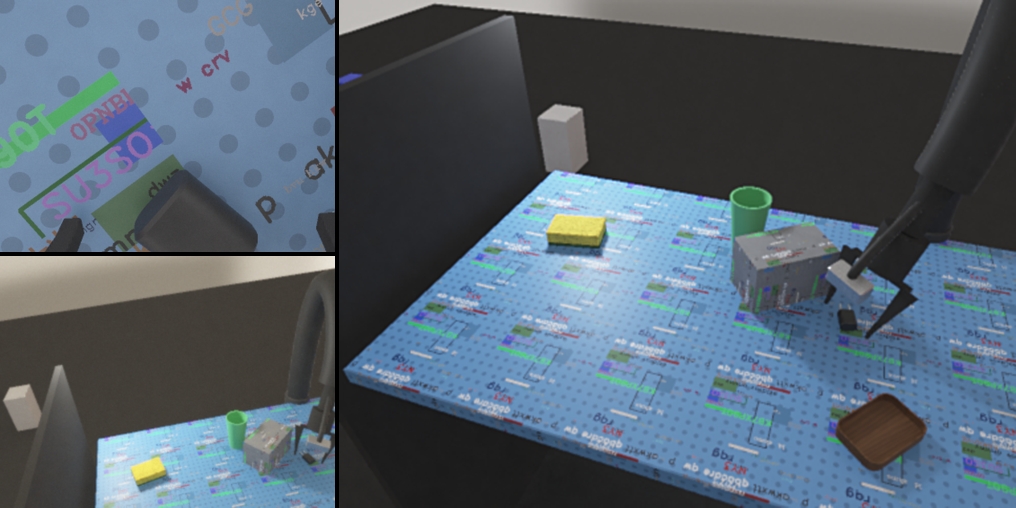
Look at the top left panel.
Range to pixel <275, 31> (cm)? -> About 10.7 centimetres.
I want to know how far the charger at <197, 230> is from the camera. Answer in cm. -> Roughly 9.8 centimetres from the viewpoint.
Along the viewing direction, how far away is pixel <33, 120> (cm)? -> Maybe 10.7 centimetres.
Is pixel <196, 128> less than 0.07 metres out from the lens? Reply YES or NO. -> NO
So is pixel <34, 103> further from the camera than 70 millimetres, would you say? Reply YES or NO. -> YES
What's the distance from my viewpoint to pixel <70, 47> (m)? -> Approximately 0.104 metres.
